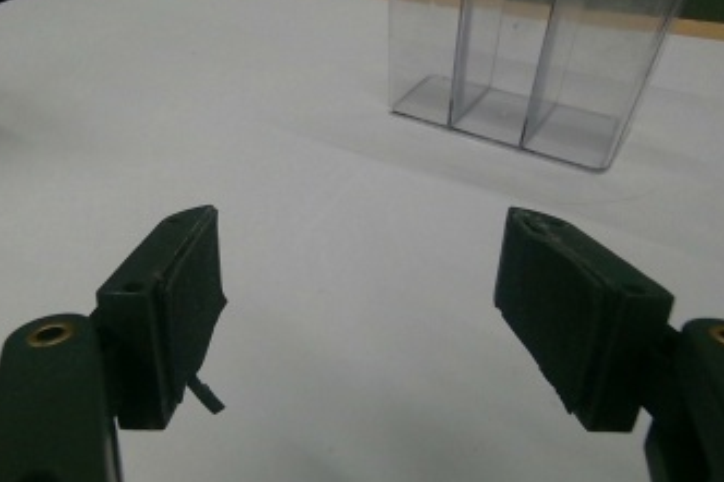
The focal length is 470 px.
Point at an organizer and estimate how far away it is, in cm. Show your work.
Pixel: (526, 44)
Edges: (391, 68), (650, 68)
Apparent size = 650 - 391 = 259 px
Actual size ≈ 12.5 cm
Depth = focal length * actual size / apparent size = 470 * 12.5 / 259 = 22.7 cm
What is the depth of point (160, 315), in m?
0.074
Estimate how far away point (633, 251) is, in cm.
19.7
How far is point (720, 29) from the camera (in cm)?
38.7
